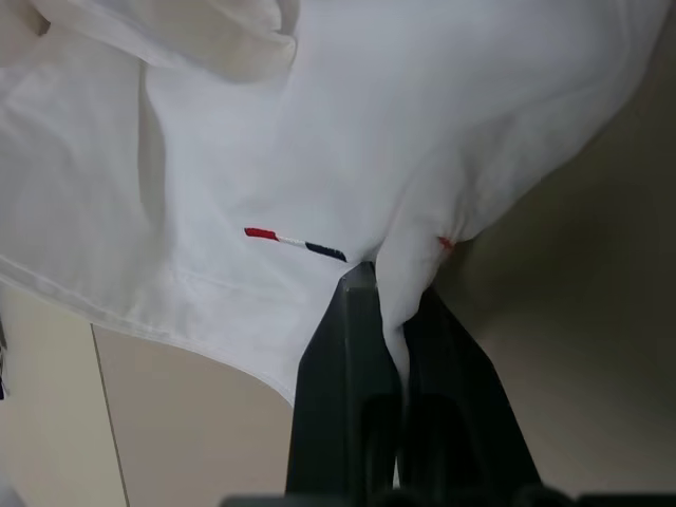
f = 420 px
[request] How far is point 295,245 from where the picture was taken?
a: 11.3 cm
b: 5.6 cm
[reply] a: 11.3 cm
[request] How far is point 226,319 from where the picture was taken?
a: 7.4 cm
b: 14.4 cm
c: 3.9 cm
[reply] b: 14.4 cm
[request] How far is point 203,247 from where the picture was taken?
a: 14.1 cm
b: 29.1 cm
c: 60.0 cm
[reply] a: 14.1 cm
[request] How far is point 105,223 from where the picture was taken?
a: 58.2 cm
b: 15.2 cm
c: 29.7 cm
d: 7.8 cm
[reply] b: 15.2 cm
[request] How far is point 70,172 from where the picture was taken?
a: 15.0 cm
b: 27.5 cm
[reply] a: 15.0 cm
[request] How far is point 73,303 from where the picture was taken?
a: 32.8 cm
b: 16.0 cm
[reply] b: 16.0 cm
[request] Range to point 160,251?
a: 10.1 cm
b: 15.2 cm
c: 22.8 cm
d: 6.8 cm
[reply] b: 15.2 cm
